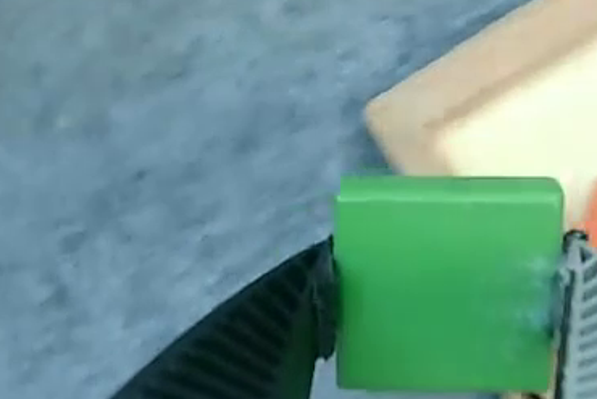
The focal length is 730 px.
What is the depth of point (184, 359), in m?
0.094
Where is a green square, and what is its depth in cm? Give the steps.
Position in the image: (447, 260)
Edges: (448, 178), (448, 390)
Size in pixels = 390 - 178 = 212 px
Physical size: about 3.9 cm
Distance = focal length * physical size / size in pixels = 730 * 3.9 / 212 = 13.4 cm
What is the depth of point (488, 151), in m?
0.149
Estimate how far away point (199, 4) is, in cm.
15.0
